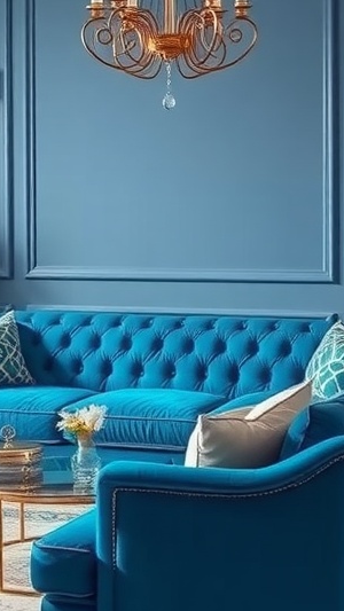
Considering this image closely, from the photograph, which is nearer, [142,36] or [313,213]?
[142,36]

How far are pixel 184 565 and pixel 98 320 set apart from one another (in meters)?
3.04

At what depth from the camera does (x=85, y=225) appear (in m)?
6.59

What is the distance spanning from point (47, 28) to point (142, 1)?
52cm

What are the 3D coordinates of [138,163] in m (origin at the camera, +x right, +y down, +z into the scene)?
(-0.17, -0.71, 6.48)

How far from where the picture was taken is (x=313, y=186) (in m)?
6.16

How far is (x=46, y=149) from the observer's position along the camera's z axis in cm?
665

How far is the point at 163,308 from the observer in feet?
21.2

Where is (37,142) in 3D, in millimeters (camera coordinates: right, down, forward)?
(-691, -835, 6664)

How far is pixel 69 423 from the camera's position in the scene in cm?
435

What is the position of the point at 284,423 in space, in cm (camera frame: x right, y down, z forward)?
(29, 30, 332)

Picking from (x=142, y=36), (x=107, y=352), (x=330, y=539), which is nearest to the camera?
(x=330, y=539)

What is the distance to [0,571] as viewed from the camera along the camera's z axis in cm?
416

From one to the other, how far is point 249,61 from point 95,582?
3586mm

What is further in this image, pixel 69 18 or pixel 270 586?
pixel 69 18

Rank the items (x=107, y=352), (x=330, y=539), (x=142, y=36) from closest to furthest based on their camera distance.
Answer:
(x=330, y=539) < (x=142, y=36) < (x=107, y=352)

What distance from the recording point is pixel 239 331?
19.2 ft

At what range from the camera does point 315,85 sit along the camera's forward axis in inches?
242

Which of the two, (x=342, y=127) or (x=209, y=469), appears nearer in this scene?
(x=209, y=469)

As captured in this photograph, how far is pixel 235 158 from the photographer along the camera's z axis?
6293mm

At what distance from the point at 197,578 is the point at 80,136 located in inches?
149

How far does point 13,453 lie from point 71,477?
243 millimetres

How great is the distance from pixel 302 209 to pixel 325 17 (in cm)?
91
